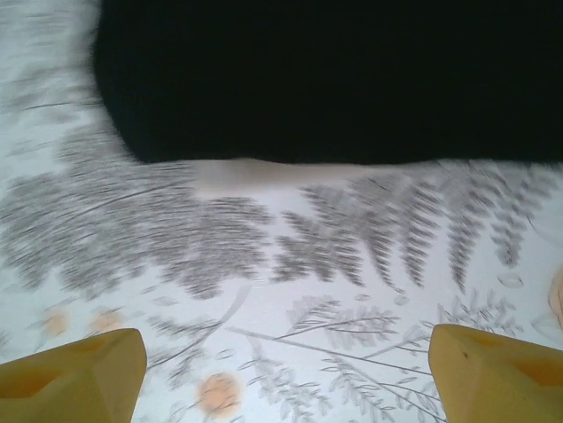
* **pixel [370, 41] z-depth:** 14.9 cm
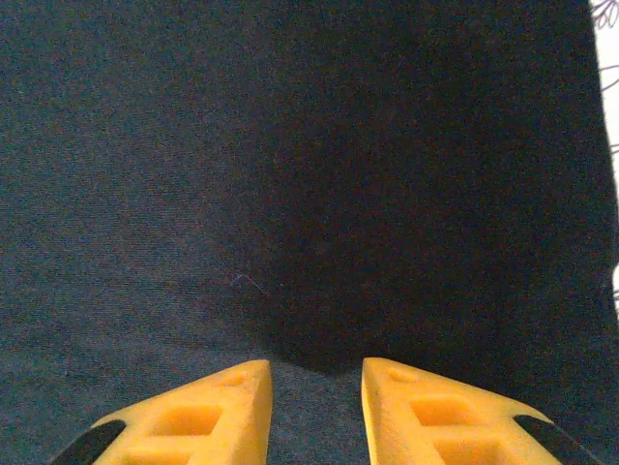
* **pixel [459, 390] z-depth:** 7.2 cm
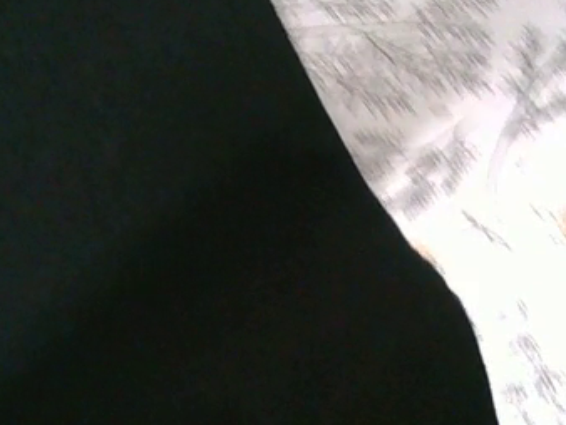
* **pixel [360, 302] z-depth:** 22.6 cm
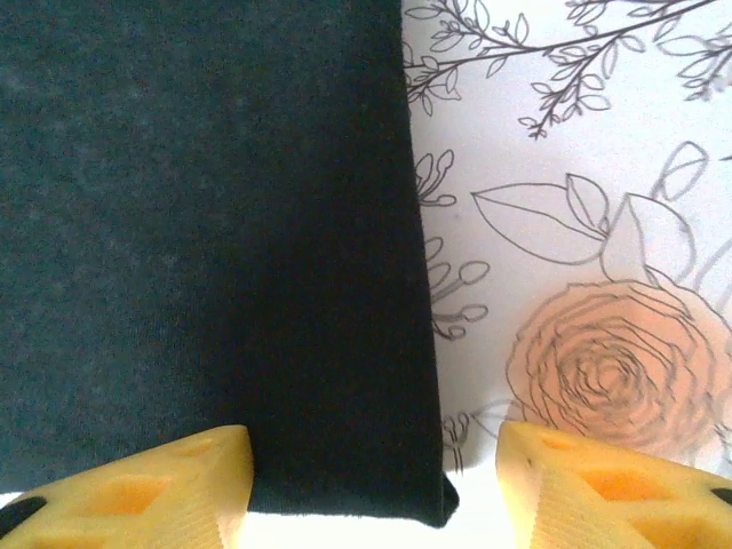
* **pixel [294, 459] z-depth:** 10.0 cm
